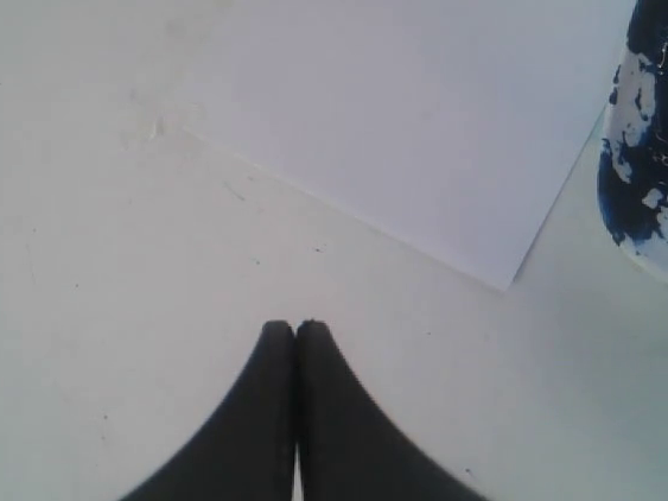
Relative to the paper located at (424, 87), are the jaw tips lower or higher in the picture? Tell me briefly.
The jaw tips are lower in the picture.

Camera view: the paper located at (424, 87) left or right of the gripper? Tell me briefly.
Should be right.

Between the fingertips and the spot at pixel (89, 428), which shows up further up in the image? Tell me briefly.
In the image, the fingertips appear further up.

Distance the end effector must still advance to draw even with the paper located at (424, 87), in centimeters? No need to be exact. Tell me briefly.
21 centimeters forward.

